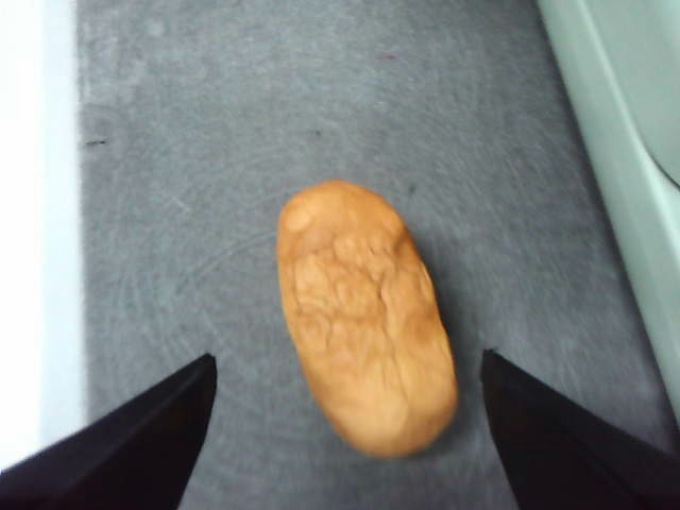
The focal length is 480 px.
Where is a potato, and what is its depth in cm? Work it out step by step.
Position in the image: (367, 312)
Opposite edges: (319, 183), (409, 453)
Apparent span = √((409 - 319)² + (453 - 183)²) = 285 px
Physical span ≈ 9.3 cm
Distance from the camera = focal length × physical span / apparent span = 480 × 9.3 / 285 = 15.7 cm
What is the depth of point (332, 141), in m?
0.218
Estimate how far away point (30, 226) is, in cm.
20.8
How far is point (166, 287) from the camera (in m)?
0.200
